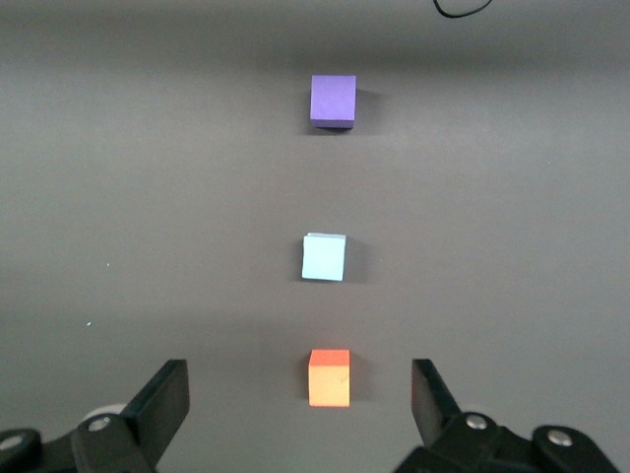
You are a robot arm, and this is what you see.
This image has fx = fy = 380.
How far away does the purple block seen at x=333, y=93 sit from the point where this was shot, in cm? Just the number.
52.8
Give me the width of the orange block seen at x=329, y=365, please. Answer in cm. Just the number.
5.9
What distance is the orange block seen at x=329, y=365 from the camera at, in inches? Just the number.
22.7
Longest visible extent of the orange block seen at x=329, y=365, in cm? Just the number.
8.3
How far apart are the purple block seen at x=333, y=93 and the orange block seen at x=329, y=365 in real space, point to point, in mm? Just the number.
396
